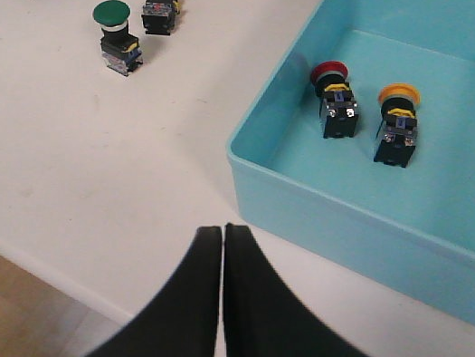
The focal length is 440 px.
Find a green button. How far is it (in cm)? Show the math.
Pixel: (110, 14)
Endpoints: (93, 13), (129, 13)
Size in pixels = 129 - 93 = 36 px
Actual size ~ 3.8 cm
Depth = focal length * actual size / size in pixels = 440 * 3.8 / 36 = 46.4 cm
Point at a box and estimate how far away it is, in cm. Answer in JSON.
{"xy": [406, 6], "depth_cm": 51.0}
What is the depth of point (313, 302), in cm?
36.8
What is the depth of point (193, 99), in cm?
50.2
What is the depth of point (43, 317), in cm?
106.1
